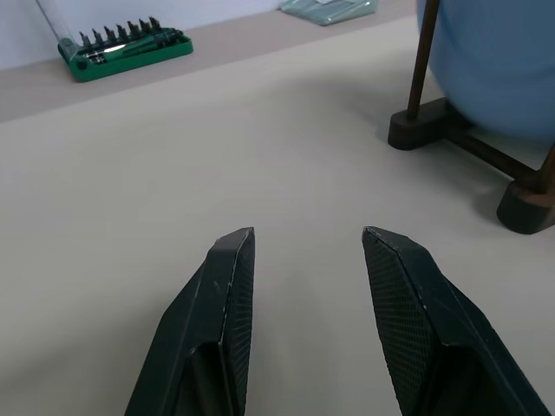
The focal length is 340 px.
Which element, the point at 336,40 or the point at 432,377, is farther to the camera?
the point at 336,40

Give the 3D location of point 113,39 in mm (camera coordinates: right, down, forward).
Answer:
(-226, -236, 465)

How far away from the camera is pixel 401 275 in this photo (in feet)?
0.23

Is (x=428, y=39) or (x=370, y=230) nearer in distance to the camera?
(x=370, y=230)

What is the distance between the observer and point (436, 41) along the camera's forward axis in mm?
206

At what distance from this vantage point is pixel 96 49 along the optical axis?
1.448 ft

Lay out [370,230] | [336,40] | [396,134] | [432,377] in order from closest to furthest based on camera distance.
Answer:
1. [432,377]
2. [370,230]
3. [396,134]
4. [336,40]

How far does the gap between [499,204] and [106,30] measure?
0.52 metres

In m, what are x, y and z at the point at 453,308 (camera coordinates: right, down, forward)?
(0.033, 0.019, 0.064)

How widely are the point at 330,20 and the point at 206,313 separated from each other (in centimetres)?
54.1

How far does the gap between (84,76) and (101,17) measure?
0.441 feet

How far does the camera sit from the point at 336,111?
28.4 cm

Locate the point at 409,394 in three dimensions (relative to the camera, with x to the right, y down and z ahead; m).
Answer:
(0.027, 0.038, 0.069)

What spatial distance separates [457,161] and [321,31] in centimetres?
34.0

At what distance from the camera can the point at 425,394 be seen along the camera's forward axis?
0.06 meters

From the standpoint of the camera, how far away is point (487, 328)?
0.06 meters

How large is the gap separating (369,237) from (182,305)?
54mm

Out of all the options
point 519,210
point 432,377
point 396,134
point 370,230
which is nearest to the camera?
point 432,377

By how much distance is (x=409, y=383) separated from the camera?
0.07m

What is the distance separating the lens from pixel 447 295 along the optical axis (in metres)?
0.07

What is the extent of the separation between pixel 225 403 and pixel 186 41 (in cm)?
49.6

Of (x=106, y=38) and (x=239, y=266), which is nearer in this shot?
(x=239, y=266)

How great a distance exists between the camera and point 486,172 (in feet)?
0.70
